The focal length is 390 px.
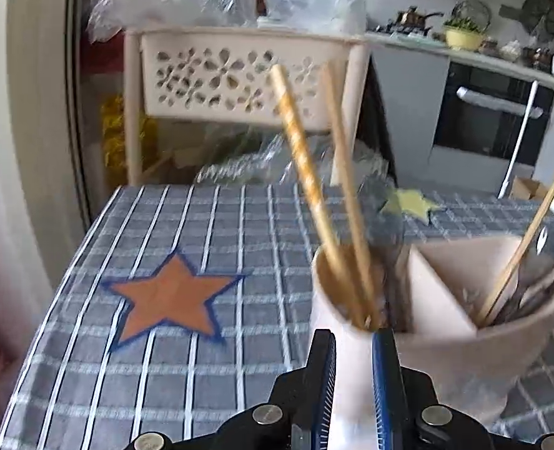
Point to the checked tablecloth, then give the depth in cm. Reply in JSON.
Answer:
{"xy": [151, 376], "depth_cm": 27.6}

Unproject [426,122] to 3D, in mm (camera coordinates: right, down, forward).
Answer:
(708, -509, 1719)

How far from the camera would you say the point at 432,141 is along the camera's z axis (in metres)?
1.76

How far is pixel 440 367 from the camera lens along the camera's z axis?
6.49 inches

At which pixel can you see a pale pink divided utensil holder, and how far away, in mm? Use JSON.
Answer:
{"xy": [476, 345], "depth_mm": 158}

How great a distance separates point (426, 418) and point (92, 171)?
744mm

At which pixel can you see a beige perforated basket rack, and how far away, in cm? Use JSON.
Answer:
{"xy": [226, 76], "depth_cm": 53.8}

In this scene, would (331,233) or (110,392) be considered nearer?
(331,233)

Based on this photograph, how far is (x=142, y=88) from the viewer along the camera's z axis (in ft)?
1.90

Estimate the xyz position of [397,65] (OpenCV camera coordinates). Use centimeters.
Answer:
(53.2, -75.2, 162.7)

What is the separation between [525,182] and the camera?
1.55 meters

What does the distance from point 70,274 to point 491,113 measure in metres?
1.88

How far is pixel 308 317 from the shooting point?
342 mm

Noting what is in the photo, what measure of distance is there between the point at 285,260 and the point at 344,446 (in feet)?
0.77

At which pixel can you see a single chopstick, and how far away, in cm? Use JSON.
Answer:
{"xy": [533, 226], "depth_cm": 21.0}

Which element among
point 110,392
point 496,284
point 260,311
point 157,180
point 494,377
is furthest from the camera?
point 157,180

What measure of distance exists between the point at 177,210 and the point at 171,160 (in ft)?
1.04

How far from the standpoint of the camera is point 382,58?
5.342 feet

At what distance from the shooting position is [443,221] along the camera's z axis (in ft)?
1.69

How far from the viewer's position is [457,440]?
0.206ft

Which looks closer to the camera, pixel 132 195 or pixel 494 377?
pixel 494 377
